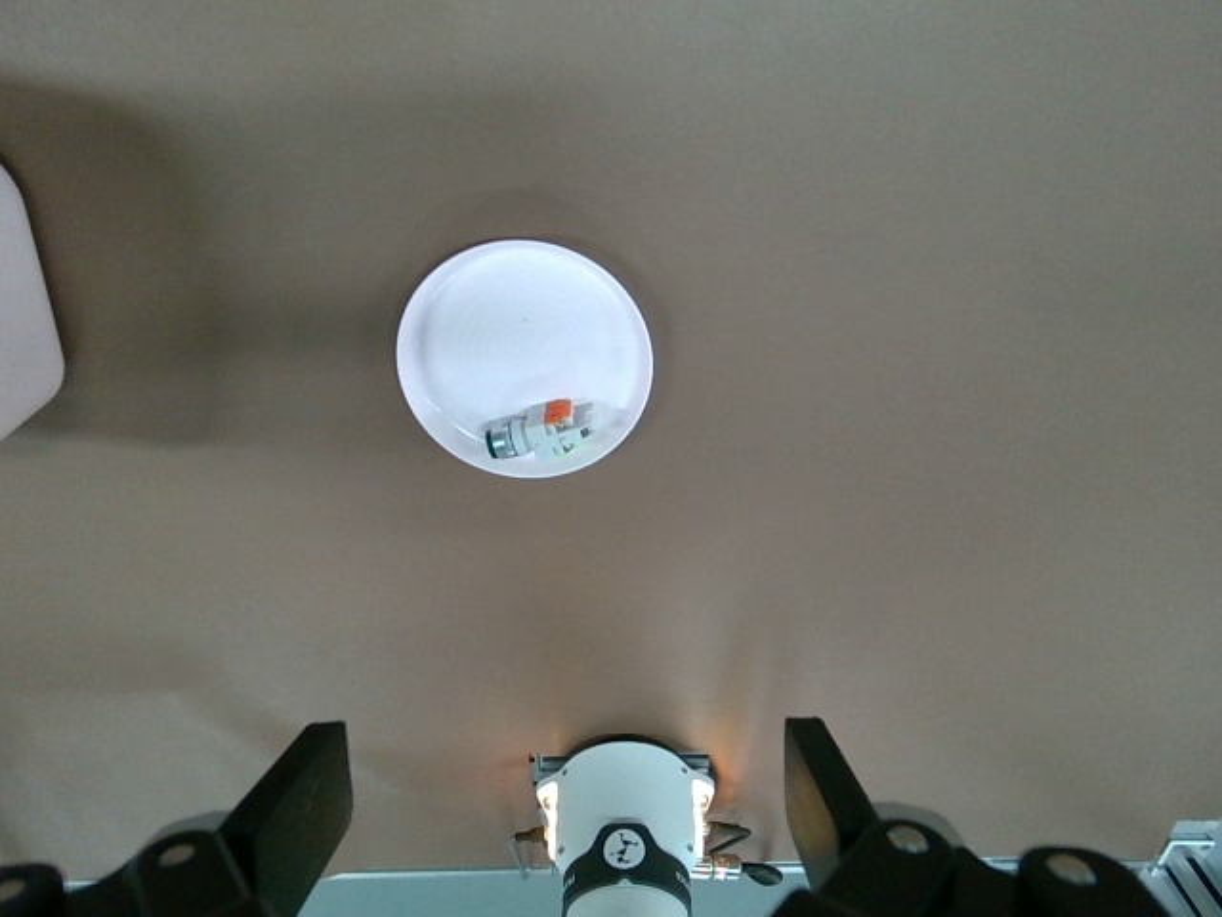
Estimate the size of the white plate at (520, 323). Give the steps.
Physical size ≈ 18.3 cm
Edges: (398, 359), (652, 359)
Apparent size = 652 - 398 = 254 px
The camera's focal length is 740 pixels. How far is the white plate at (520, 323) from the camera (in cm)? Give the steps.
Depth = focal length * physical size / apparent size = 740 * 18.3 / 254 = 53.3 cm
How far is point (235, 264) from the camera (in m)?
0.514
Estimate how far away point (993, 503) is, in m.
0.612
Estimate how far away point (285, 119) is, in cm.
46.8
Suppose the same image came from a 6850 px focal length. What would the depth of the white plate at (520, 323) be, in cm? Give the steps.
Depth = focal length * physical size / apparent size = 6850 * 18.3 / 254 = 493.5 cm
